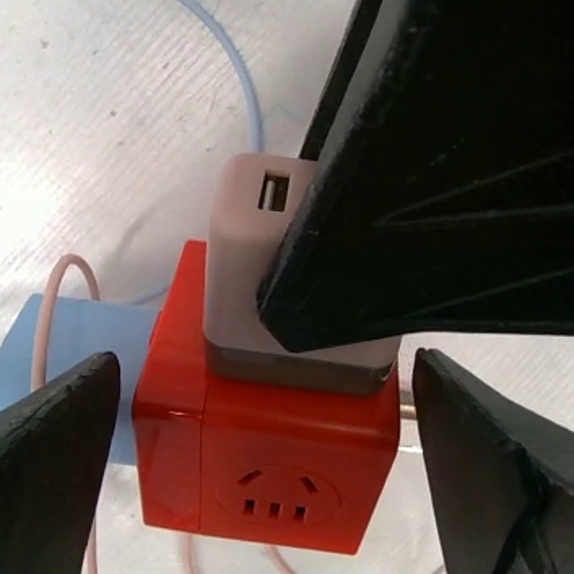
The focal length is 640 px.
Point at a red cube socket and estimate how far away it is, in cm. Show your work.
Pixel: (251, 460)
Endpoints: (141, 373), (395, 449)
Apparent size = √((395 - 141)² + (449 - 373)²) = 265 px
Real size ≈ 5.8 cm
Distance = focal length · real size / apparent size = 640 · 5.8 / 265 = 14.0 cm
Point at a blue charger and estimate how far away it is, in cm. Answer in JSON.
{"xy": [88, 326], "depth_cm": 17.4}
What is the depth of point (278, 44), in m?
0.218
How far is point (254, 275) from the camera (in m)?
0.117
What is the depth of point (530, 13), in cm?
6.4
